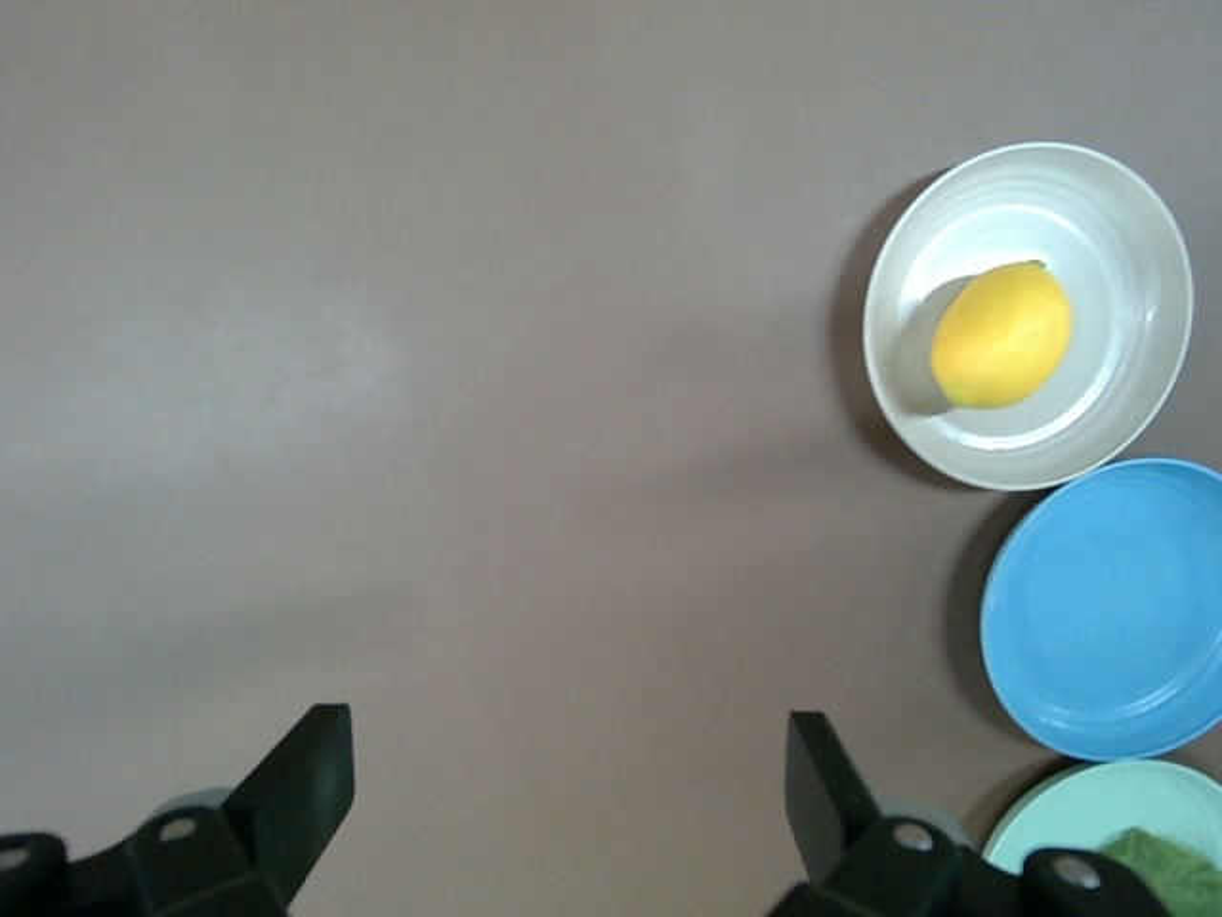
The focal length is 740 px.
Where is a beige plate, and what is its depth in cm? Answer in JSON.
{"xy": [1127, 409], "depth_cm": 44.1}
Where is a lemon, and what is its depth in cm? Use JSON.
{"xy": [999, 337], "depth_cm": 38.8}
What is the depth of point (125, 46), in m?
0.396
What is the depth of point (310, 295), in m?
0.421
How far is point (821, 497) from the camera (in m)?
0.459
